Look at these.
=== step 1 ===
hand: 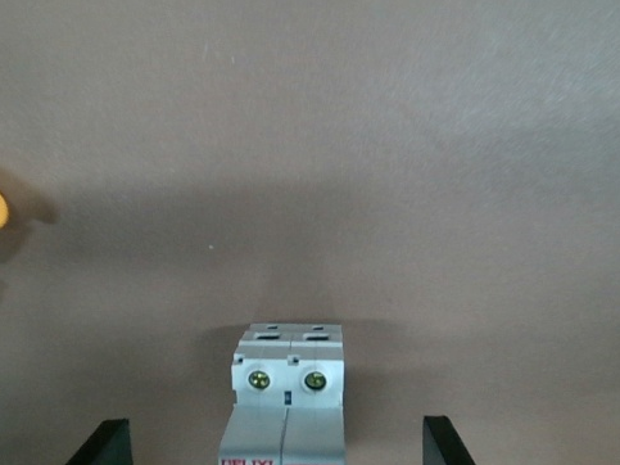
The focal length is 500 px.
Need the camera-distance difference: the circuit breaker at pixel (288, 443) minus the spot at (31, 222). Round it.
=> Approximately -0.05 meters.
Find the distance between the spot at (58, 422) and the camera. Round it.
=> Estimated at 0.21 meters.
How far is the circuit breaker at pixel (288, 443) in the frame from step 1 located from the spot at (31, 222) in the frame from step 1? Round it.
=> Around 0.13 meters, point to point.
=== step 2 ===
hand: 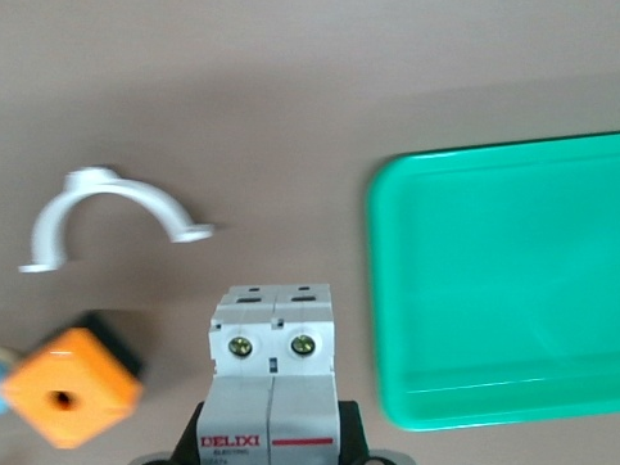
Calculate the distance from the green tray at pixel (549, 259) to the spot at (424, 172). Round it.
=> Straight line: 0.15 meters.
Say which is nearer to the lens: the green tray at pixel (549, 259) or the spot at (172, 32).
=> Going with the spot at (172, 32).
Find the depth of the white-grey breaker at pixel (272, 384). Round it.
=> Approximately 0.14 meters.
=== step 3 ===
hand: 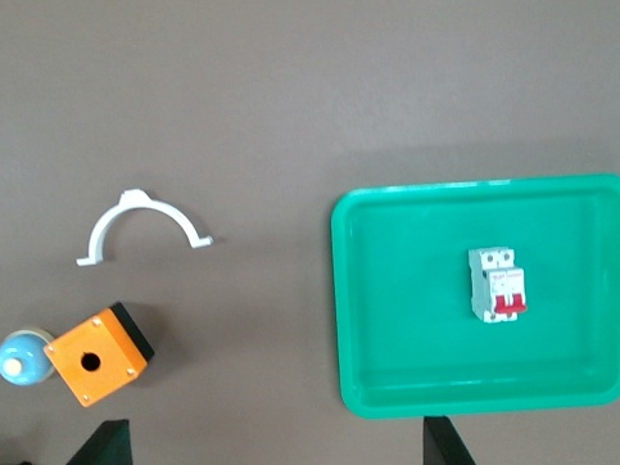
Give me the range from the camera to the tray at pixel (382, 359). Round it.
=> 0.58 meters, roughly.
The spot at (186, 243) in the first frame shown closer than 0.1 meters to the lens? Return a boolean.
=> False
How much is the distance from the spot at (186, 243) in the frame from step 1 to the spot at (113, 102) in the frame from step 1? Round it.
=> It comes to 0.06 meters.
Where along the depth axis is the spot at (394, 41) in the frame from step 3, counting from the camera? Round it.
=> Approximately 0.54 meters.
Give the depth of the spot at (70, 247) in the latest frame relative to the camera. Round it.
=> Approximately 0.57 meters.
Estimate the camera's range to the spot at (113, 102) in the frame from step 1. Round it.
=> 0.18 meters or so.
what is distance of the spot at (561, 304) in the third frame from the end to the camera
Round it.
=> Close to 0.19 meters.
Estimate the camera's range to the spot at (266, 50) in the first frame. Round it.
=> It's about 0.18 meters away.
